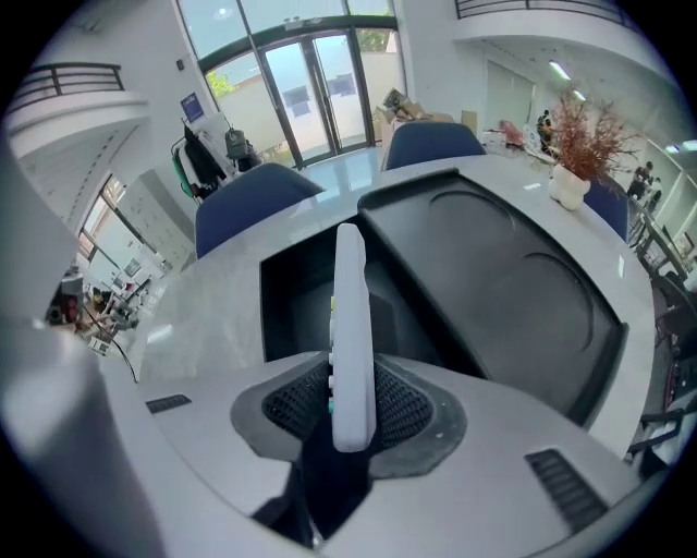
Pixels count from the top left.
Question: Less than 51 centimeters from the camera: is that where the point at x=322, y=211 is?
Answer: yes

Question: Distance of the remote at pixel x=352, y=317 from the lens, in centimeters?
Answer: The distance from the camera to the remote at pixel x=352, y=317 is 9.6 centimeters.

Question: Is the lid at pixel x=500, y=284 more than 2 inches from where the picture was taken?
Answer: yes

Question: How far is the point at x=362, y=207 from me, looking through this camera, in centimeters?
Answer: From where the picture was taken, the point at x=362, y=207 is about 16.8 centimeters away.

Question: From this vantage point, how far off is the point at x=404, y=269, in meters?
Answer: The point at x=404, y=269 appears at a camera distance of 0.123 meters.

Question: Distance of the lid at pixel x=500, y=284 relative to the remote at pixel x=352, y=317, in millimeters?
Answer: The actual distance between the remote at pixel x=352, y=317 and the lid at pixel x=500, y=284 is close to 109 millimeters.

